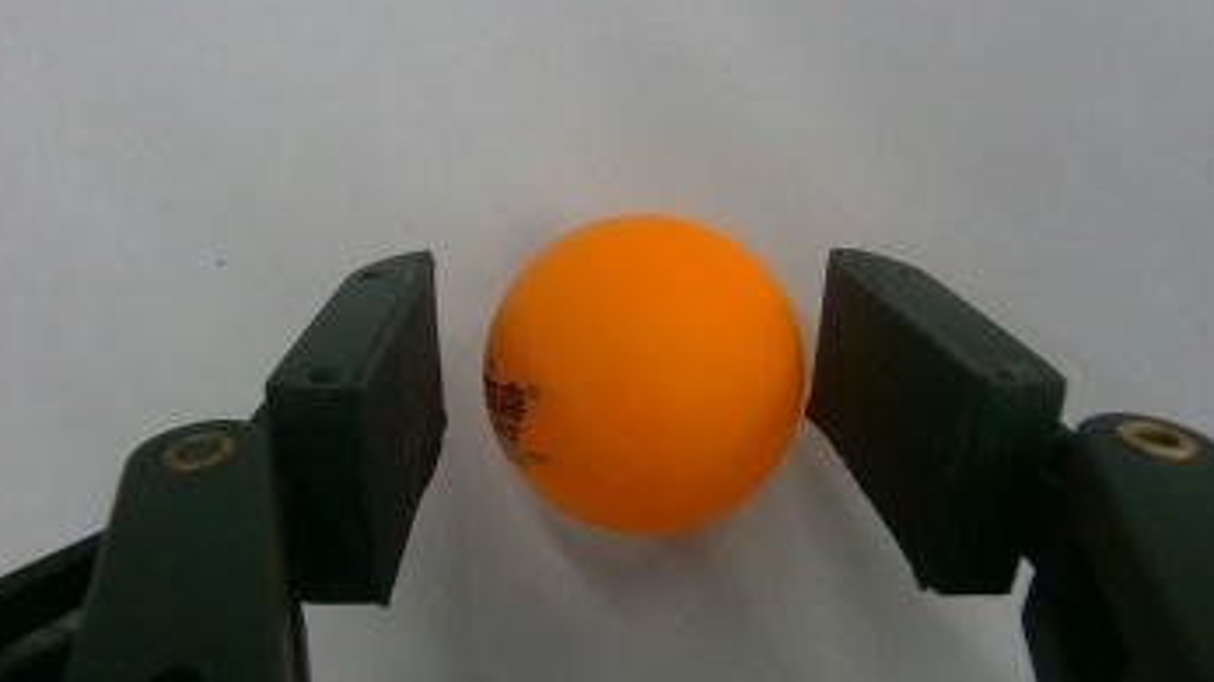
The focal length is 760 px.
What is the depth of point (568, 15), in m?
0.126
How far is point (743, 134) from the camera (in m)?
0.122
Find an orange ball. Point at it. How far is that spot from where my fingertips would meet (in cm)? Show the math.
Where the fingertips would meet: at (636, 369), depth ≈ 11.2 cm
Orange ball: at (645, 351), depth ≈ 8.0 cm
Forward = object depth − fingertip depth = 8.0 − 11.2 = -3.2 cm
Right of the fingertips ≈ -0.1 cm
Down from the fingertips ≈ -0.4 cm
Total distance = √(forward² + right² + down²) = √((-3.2)² + (-0.1)² + (-0.4)²) = 3.2 cm
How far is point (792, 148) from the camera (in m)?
0.122
